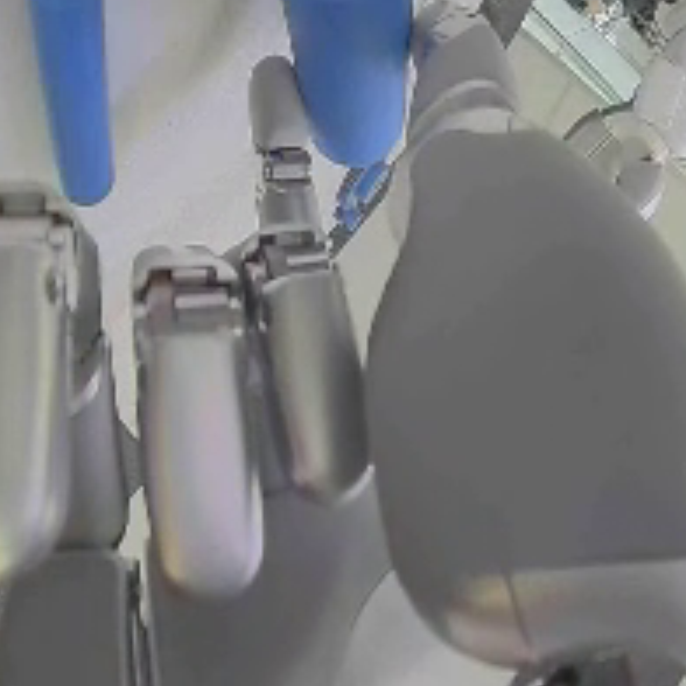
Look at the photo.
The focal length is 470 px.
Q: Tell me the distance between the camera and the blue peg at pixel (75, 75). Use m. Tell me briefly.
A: 0.076 m from the camera.
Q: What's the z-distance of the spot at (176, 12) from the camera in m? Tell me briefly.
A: 0.107 m from the camera.
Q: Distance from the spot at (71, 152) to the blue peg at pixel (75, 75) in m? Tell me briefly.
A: Around 0.018 m.
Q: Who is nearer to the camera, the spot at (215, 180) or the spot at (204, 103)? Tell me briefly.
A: Looks like the spot at (204, 103).
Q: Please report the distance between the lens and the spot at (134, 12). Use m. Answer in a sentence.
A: The depth is 0.097 m.
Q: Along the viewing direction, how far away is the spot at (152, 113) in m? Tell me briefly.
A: Estimated at 0.129 m.
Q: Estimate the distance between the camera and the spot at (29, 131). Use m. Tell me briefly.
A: 0.096 m.
